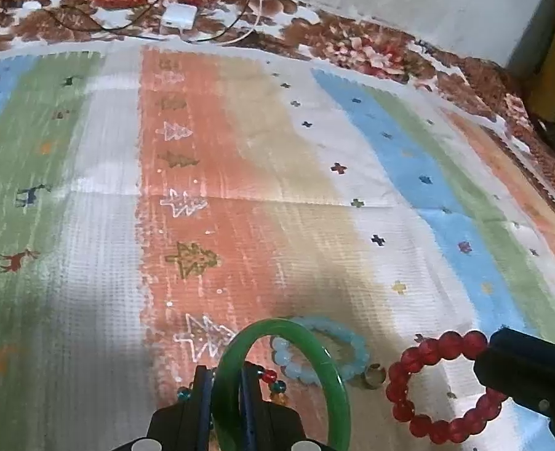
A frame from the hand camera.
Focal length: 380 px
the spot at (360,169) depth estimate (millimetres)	479
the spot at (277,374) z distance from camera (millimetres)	246
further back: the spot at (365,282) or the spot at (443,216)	spot at (443,216)
